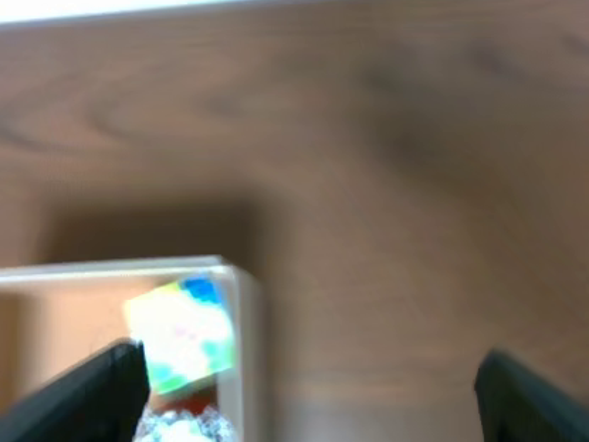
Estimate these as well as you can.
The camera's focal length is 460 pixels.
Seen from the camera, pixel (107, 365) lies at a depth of 88 millimetres.
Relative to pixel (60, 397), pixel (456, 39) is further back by 315 millimetres.
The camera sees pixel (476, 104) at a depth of 375 millimetres.
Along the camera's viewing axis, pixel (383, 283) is 349 millimetres out.
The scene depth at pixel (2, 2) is 396 millimetres.
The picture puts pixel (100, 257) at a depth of 371 millimetres.
